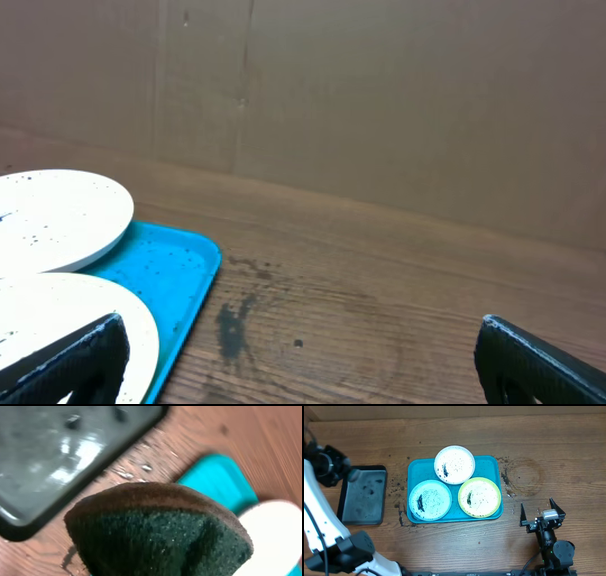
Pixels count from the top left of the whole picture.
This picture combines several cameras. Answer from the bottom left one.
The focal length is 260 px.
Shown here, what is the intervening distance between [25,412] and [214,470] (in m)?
0.278

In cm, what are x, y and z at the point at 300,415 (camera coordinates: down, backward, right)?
(-13.1, -45.1, 25.9)

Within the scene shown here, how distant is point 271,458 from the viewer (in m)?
0.455

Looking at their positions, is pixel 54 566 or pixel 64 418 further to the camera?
pixel 54 566

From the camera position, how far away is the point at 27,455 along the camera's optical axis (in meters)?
0.320

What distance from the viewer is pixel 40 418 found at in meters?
0.315

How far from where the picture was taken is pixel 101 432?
1.124 ft

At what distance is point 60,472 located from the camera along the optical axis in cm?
33.8

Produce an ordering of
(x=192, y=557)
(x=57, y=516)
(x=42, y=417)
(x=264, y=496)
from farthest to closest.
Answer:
(x=264, y=496), (x=57, y=516), (x=42, y=417), (x=192, y=557)

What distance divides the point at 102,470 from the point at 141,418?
8.8 centimetres

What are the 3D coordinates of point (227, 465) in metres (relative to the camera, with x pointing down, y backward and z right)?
(-0.040, -0.412, 0.122)

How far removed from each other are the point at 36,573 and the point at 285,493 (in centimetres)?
45.2

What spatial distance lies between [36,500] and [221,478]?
28.2 cm

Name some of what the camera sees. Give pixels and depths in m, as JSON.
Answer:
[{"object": "sponge", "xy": [161, 544], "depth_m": 0.070}]

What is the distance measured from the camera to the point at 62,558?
0.374m

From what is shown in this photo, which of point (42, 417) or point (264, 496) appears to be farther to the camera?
point (264, 496)

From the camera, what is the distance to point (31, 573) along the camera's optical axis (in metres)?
0.363

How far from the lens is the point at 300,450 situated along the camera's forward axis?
0.474 m
